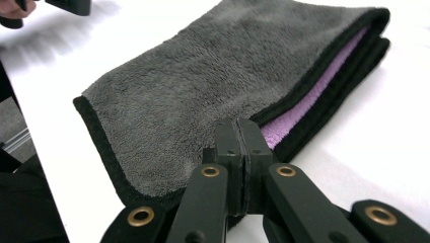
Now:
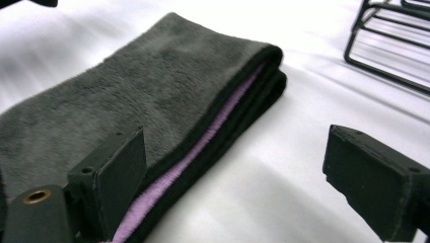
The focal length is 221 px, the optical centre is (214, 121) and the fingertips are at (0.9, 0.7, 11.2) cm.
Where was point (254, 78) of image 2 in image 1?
[355, 44]
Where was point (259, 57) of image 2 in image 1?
[363, 20]
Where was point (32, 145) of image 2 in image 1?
[127, 109]
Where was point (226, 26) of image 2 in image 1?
out of view
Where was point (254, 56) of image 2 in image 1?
[357, 18]
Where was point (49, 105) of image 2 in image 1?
[137, 73]
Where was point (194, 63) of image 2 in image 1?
[280, 31]
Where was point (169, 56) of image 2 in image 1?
[251, 26]
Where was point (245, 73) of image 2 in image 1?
[348, 36]
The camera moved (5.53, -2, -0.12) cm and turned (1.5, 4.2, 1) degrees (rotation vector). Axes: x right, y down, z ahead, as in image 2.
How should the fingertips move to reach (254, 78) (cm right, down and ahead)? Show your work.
Same point in image 1: (355, 44)
Lens distortion: small
With the camera's turn undone = (355, 44) rotated by (-1.5, -4.2, -1) degrees = (331, 51)
Disparity in x = 331 - 254 = 77 px
Pixels from centre = 331 - 214 = 117 px
Depth = (focal length * move right - pixels from centre * move ahead) / disparity = (221 * 5.53 - 117 * (-0.12)) / 77 = (1222.13 - (-14.04)) / 77 = 1236.17 / 77 = 16.1 cm
Right of the camera = (x - centre x) * depth / focal length = (254 - 214) * 16.1 / 221 = 2.9 cm
Down from the camera = (y - centre y) * depth / focal length = (78 - 121) * 16.1 / 221 = -3.1 cm
Offset = (right, down, depth) - fingertips = (2.9, -3.1, 16.1) - (0.9, 0.7, 11.2) = (2.0, -3.8, 4.9) cm
Would closing now pinch that exact spot? no
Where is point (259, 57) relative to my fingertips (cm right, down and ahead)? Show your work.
Same point in image 1: (363, 20)
Lens distortion: small
With the camera's turn undone = (363, 20) rotated by (-1.5, -4.2, -1) degrees = (337, 29)
Disparity in x = 337 - 259 = 78 px
Pixels from centre = 337 - 214 = 123 px
Depth = (focal length * move right - pixels from centre * move ahead) / disparity = (221 * 5.53 - 123 * (-0.12)) / 78 = (1222.13 - (-14.76)) / 78 = 1236.89 / 78 = 15.9 cm
Right of the camera = (x - centre x) * depth / focal length = (259 - 214) * 15.9 / 221 = 3.2 cm
Down from the camera = (y - centre y) * depth / focal length = (57 - 121) * 15.9 / 221 = -4.6 cm
Offset = (right, down, depth) - fingertips = (3.2, -4.6, 15.9) - (0.9, 0.7, 11.2) = (2.3, -5.3, 4.7) cm
Would closing now pinch that exact spot? no
